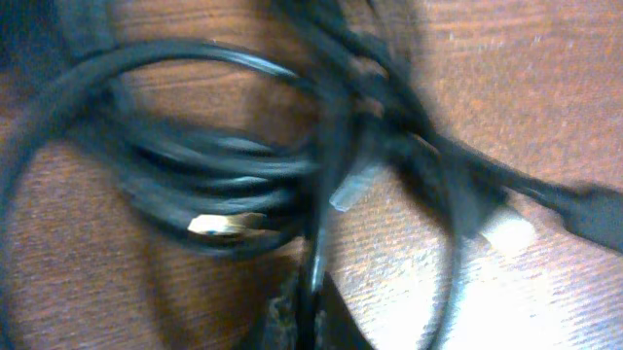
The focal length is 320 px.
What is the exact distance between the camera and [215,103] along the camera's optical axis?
11.1cm

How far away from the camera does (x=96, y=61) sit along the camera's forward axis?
0.331ft

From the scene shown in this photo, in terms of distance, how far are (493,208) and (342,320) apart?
0.088 metres

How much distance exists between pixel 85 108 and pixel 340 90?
85mm

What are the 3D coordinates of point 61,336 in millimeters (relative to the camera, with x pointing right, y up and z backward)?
(-70, -45, -87)

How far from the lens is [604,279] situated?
13.0cm

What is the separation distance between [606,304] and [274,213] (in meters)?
0.141

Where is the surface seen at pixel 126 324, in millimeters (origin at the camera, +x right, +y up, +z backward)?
(-54, -43, -91)

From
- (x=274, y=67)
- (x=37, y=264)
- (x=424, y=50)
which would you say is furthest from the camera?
(x=424, y=50)

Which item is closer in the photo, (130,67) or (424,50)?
(130,67)

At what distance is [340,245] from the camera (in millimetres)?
110

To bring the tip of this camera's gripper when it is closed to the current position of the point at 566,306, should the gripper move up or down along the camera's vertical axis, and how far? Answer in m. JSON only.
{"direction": "down", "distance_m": 0.018}

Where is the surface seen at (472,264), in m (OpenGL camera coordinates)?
(0.060, -0.034, -0.119)

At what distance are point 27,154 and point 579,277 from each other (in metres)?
0.204

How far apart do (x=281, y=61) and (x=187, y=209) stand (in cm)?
6.4

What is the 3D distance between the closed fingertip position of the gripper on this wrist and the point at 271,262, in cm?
1.6

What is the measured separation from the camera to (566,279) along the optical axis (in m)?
0.126

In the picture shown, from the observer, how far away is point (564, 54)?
0.154 metres

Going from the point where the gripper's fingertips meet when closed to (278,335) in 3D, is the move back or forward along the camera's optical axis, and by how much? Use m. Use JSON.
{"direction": "back", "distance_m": 0.034}

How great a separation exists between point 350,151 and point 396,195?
0.082ft

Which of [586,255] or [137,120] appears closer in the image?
[137,120]

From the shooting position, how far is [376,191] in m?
0.117

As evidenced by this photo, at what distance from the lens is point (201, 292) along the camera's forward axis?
0.097 m

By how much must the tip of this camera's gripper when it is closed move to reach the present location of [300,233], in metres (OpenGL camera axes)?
(-0.003, 0.014, -0.011)

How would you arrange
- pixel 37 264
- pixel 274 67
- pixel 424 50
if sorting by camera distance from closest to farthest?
pixel 37 264 < pixel 274 67 < pixel 424 50

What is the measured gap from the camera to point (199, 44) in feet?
0.364
